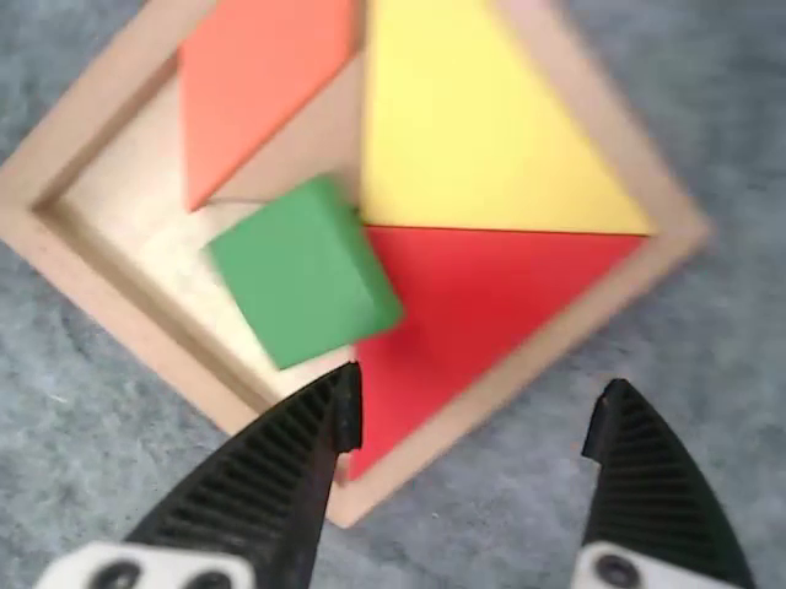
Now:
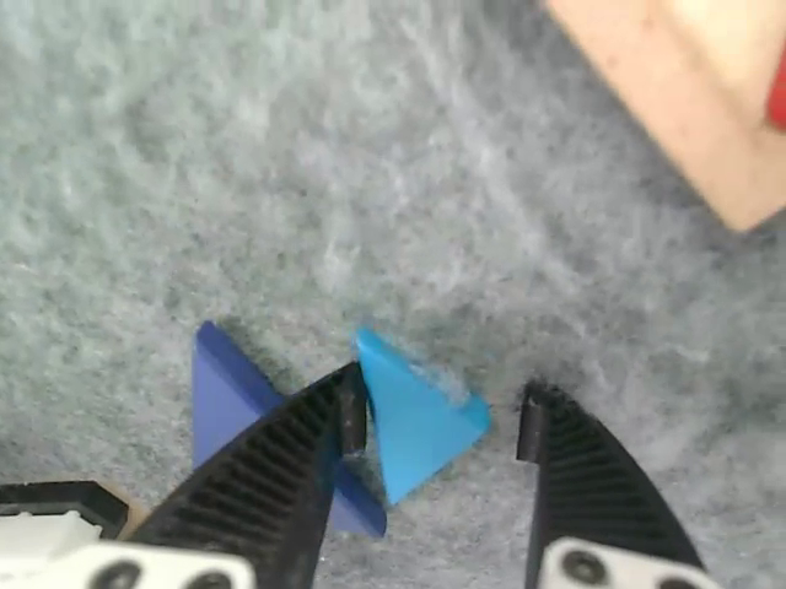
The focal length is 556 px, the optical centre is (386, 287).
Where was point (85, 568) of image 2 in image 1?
on the gripper
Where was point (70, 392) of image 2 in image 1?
out of view
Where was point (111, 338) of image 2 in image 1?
out of view
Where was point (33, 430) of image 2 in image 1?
out of view
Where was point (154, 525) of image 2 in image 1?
on the gripper
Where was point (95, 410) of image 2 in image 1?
out of view
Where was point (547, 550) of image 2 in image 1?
on the gripper
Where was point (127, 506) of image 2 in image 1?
out of view
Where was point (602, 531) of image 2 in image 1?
on the gripper
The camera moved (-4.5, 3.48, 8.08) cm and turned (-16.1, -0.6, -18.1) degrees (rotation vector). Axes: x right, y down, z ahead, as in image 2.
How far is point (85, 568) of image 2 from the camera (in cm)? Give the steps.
Same point in image 1: it moves with the camera, so can't triangulate
Depth ≈ 7.0 cm
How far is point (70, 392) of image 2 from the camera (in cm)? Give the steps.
Same point in image 1: out of view, so can't triangulate
Depth ≈ 13.2 cm
